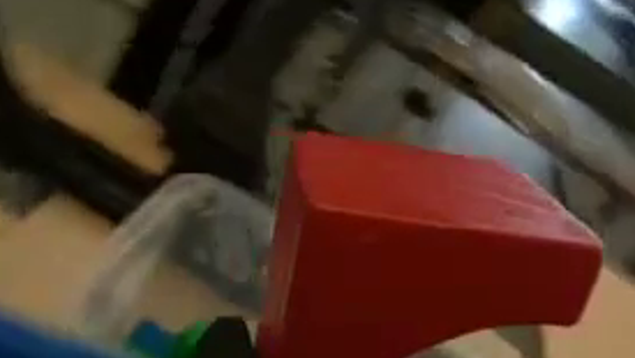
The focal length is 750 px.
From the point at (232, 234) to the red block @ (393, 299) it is 542 mm.
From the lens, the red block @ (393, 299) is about 78 mm away.
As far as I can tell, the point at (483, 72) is 2599 mm from the camera.
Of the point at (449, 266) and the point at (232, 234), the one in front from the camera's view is the point at (449, 266).
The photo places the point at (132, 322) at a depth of 549 mm.
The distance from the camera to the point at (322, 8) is 577 mm.
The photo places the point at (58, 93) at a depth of 736 mm.
